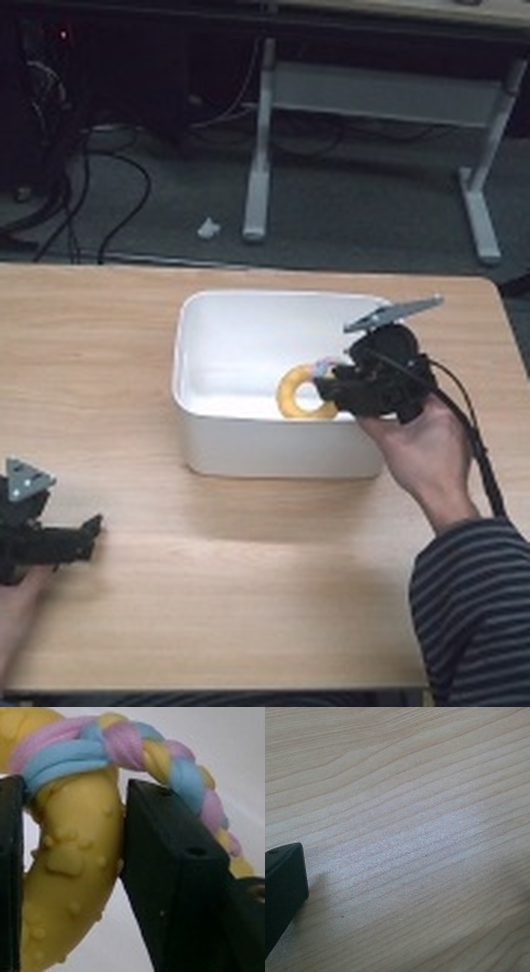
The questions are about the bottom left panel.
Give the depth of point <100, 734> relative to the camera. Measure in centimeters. 10.0 cm.
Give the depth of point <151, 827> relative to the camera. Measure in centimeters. 8.7 cm.
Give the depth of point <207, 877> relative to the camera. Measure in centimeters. 7.8 cm.
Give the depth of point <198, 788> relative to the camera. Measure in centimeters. 10.0 cm.
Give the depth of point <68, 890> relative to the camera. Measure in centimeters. 9.6 cm.
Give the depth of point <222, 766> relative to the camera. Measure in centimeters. 27.3 cm.
